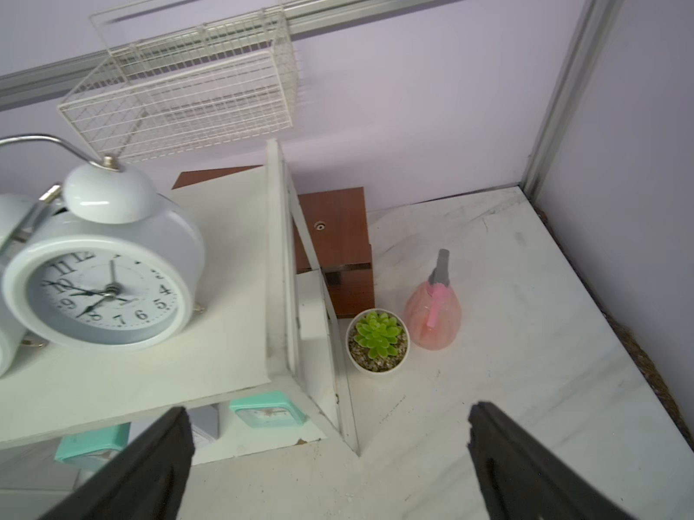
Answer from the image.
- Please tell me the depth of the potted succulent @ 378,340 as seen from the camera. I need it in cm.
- 40.1 cm
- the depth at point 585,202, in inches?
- 21.5 in
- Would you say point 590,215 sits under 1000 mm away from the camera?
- Yes
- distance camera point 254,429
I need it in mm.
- 308 mm
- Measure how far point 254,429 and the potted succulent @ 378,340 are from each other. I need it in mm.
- 180 mm
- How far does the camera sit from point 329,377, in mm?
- 328 mm
